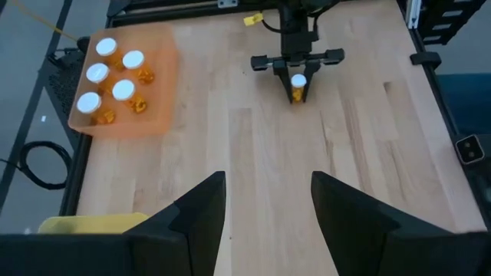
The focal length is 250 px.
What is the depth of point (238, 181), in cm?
46.8
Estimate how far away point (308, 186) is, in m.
0.451
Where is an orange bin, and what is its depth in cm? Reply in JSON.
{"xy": [147, 37], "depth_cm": 57.9}
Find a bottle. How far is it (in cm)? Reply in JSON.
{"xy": [125, 94], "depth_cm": 48.6}
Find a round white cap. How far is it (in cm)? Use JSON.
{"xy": [89, 102], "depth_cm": 48.6}
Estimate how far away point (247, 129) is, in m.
0.507
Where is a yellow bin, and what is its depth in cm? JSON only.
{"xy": [111, 223], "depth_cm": 40.8}
